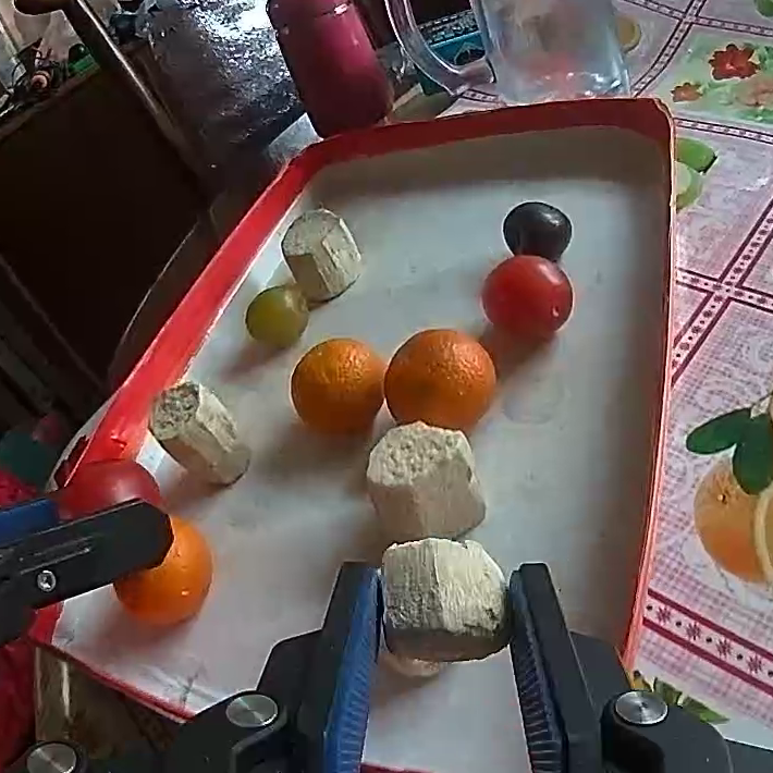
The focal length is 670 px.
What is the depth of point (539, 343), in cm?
24.1
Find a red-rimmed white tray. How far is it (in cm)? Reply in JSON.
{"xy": [569, 433], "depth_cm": 21.1}
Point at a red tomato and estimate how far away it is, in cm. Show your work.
Location: (527, 292)
Endpoints: (486, 278), (569, 312)
Size in pixels = √((569 − 486)² + (312 − 278)²) = 90 px
Real size ≈ 3.2 cm
Distance = focal length × real size ÷ size in pixels = 670 × 3.2 ÷ 90 = 23.8 cm
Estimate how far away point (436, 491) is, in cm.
18.2
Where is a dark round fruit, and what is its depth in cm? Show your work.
Location: (532, 228)
Endpoints: (503, 224), (570, 235)
Size in pixels = √((570 − 503)² + (235 − 224)²) = 68 px
Real size ≈ 2.8 cm
Distance = focal length × real size ÷ size in pixels = 670 × 2.8 ÷ 68 = 27.6 cm
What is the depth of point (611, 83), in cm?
33.6
